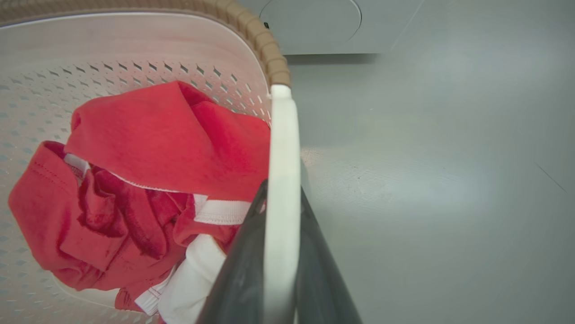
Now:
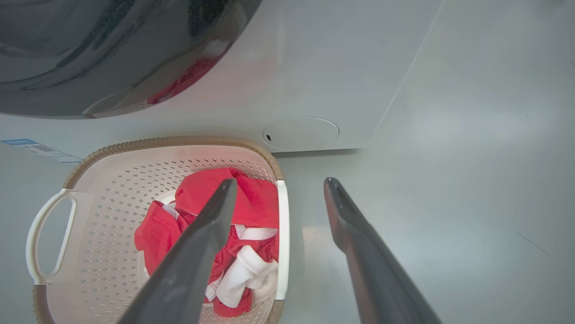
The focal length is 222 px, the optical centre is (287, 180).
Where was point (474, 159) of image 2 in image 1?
out of view
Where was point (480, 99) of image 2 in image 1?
out of view
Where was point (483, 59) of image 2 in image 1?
out of view
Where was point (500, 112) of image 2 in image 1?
out of view
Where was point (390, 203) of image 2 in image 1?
[459, 95]
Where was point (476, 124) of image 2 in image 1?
out of view
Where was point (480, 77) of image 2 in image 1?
out of view
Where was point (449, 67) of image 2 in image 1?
out of view
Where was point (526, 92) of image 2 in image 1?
out of view
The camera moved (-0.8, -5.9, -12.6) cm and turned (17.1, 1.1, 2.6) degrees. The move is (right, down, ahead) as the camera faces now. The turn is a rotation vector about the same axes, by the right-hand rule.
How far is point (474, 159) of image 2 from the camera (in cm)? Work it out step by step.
Same point in image 1: out of view, so can't triangulate
Estimated depth ≈ 33.5 cm
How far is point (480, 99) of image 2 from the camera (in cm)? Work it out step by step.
Same point in image 1: out of view, so can't triangulate
Estimated depth ≈ 36.2 cm
